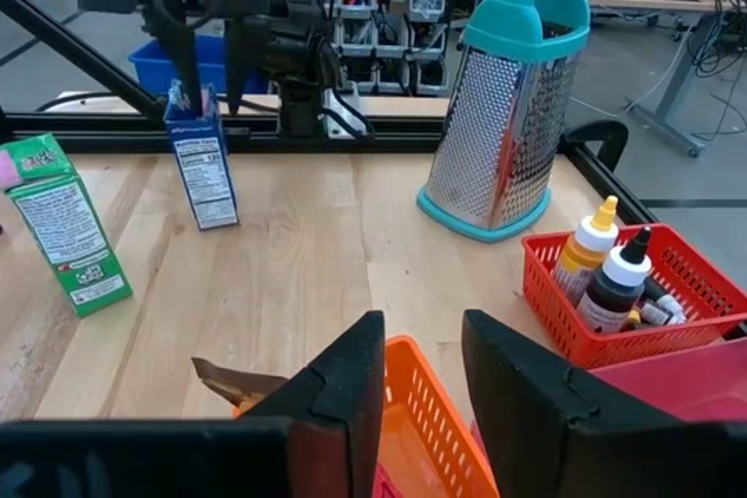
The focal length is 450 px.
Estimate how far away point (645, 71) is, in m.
3.428
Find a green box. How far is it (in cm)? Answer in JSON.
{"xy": [33, 168], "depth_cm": 29.9}
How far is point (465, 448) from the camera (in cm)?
23.5
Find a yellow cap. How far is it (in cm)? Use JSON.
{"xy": [602, 220], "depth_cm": 32.6}
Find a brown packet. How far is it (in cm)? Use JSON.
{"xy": [242, 388], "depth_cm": 19.5}
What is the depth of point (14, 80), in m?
2.546
